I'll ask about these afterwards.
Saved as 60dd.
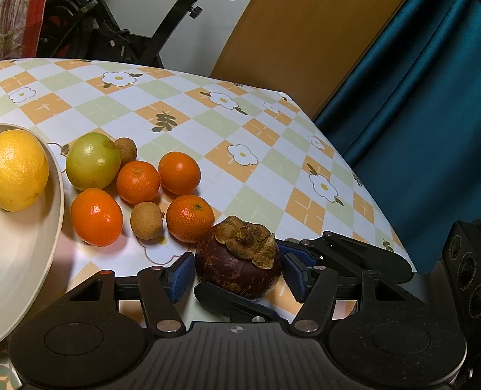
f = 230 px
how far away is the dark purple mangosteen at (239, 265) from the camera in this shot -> roughly 12.7 centimeters
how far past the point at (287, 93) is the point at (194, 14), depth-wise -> roughly 9.0 centimeters
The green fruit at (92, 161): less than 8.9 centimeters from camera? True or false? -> false
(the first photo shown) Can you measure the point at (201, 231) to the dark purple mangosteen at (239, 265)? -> roughly 5.3 centimeters
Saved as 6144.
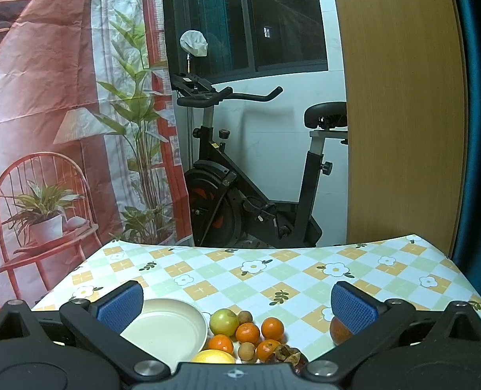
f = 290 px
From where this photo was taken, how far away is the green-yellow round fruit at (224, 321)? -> roughly 42.2 centimeters
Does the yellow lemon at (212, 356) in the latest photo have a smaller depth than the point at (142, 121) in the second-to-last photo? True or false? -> false
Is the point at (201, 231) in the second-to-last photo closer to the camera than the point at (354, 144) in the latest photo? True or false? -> true
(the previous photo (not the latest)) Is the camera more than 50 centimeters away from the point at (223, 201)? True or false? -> false
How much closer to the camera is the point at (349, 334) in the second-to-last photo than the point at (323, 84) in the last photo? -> 124.7 centimeters
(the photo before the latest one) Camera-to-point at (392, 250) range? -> roughly 33.4 centimeters
